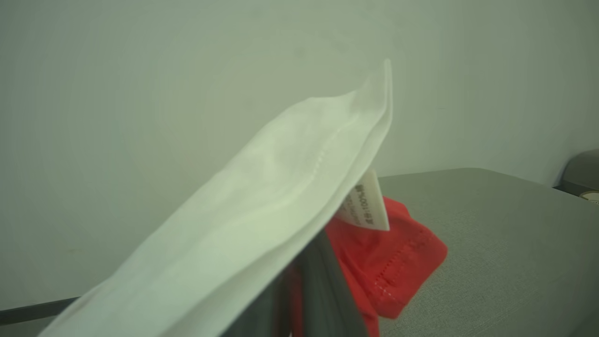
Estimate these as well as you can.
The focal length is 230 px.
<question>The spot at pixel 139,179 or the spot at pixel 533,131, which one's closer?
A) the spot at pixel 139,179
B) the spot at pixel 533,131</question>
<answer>A</answer>
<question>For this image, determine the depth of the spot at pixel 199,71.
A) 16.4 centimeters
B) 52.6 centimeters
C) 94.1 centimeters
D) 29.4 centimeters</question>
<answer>B</answer>
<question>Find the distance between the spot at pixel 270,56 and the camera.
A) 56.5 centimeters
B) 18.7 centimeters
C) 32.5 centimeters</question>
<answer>A</answer>
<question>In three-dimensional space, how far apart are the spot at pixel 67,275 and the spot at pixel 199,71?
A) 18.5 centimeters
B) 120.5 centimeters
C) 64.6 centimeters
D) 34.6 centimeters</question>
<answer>C</answer>
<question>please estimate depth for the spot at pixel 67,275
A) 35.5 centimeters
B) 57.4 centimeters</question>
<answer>B</answer>
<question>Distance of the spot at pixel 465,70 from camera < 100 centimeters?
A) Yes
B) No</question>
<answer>A</answer>
